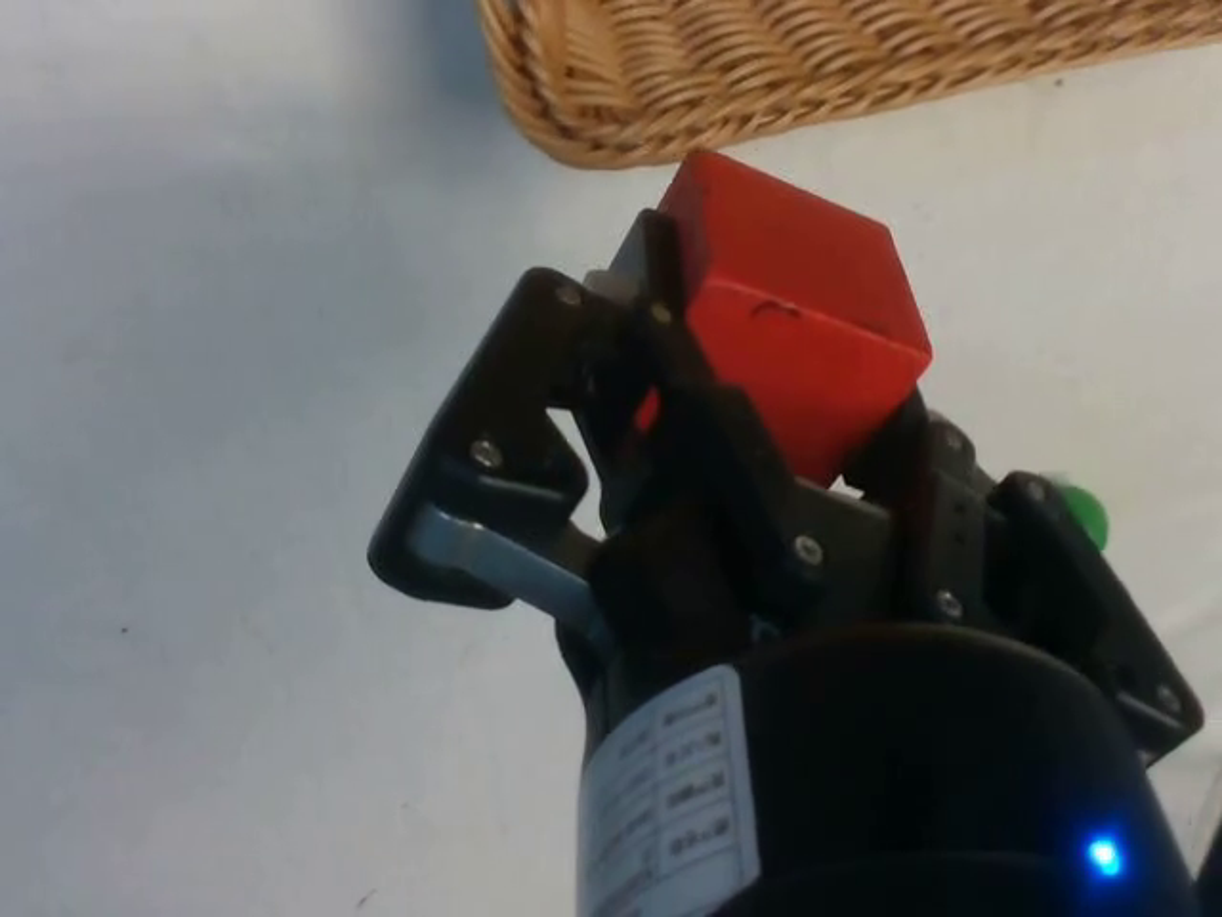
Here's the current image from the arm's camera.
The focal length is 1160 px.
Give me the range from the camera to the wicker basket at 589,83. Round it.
32 cm
